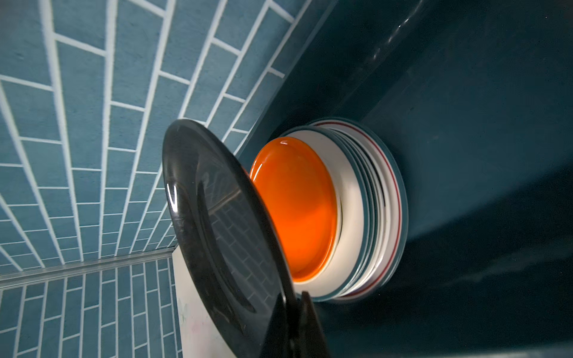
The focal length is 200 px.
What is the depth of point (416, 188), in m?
0.190
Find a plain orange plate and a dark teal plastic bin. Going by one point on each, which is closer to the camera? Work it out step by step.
Plain orange plate: pixel (297, 204), depth ≈ 21.9 cm
Dark teal plastic bin: pixel (465, 108), depth ≈ 16.4 cm
Comparison: 16.4 < 21.9
Answer: dark teal plastic bin
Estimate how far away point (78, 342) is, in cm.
60.8
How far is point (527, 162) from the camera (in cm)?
14.0
